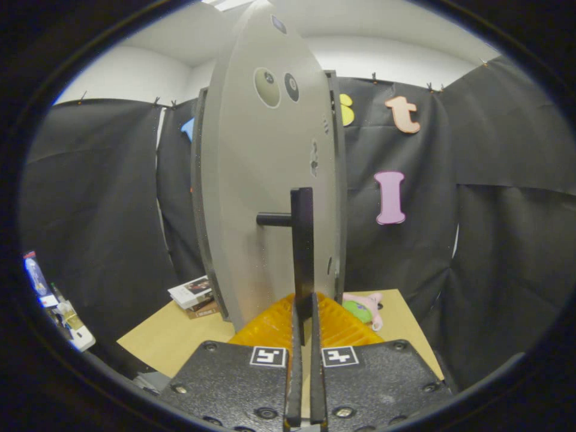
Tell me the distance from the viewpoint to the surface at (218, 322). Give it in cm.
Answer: 26.7 cm
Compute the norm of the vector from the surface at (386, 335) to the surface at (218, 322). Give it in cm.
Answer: 27.2 cm
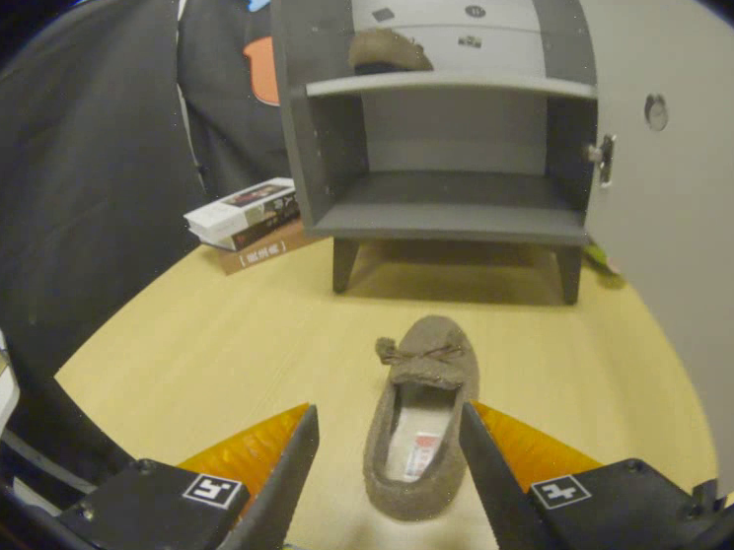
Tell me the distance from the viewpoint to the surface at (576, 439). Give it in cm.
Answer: 10.0 cm
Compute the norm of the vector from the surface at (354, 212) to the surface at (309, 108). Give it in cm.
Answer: 6.8 cm
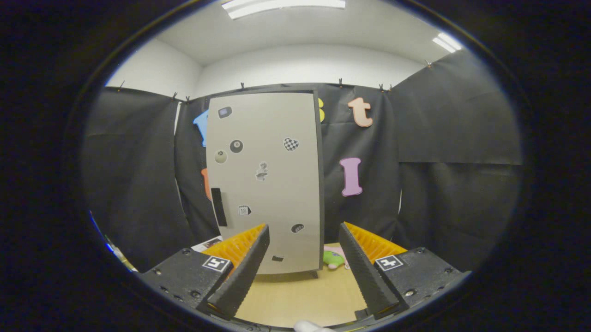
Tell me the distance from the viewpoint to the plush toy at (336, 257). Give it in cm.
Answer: 69.7 cm
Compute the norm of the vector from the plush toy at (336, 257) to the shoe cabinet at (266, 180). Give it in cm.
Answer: 64.9 cm
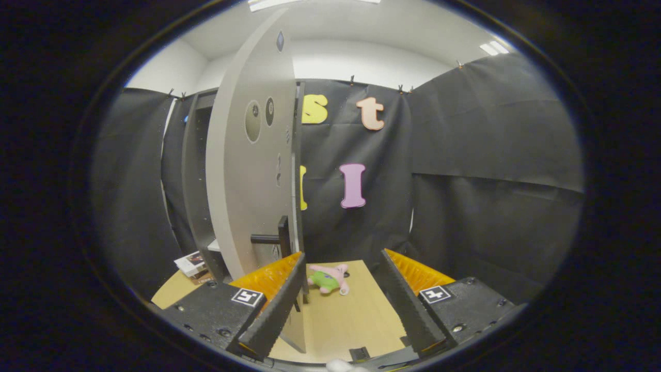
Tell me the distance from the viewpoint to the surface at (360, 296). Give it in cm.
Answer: 65.0 cm
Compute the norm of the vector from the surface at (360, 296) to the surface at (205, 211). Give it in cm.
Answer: 80.0 cm
